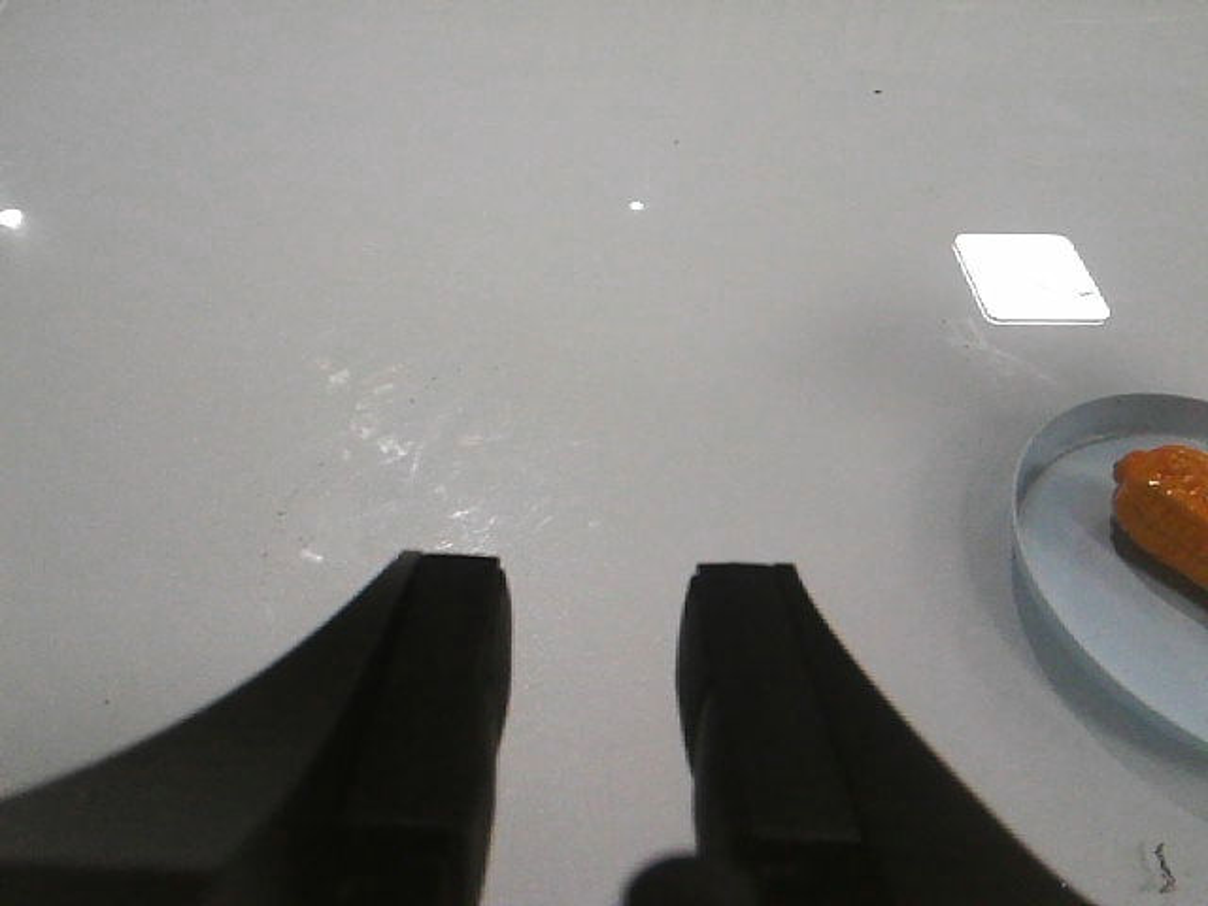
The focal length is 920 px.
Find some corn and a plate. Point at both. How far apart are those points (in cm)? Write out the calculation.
Corn: pixel (1159, 501), depth ≈ 38.3 cm
Plate: pixel (1135, 627), depth ≈ 38.3 cm
Gap in the image plane ≈ 5.3 cm
Depth gap = 38.3 - 38.3 = 0.0 cm
Total distance = sqrt(gap in the image plane^2 + depth gap^2) = sqrt(5.3^2 + 0.0^2) = 5.3 cm
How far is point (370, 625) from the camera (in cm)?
9.6
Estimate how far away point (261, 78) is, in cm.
63.2
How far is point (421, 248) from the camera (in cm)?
52.2
